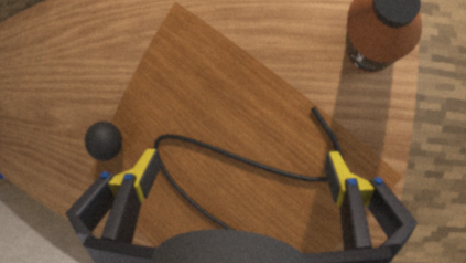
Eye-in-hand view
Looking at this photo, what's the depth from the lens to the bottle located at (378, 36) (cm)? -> 16.1 centimetres or so.
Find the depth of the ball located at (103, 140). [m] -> Roughly 0.395 metres from the viewpoint.
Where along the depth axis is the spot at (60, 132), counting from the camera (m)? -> Its depth is about 0.533 metres.
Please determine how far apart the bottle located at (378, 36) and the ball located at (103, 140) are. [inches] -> That's roughly 15.4 inches.
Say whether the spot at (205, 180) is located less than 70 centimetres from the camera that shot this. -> yes
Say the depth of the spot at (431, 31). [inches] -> 32.2 inches.
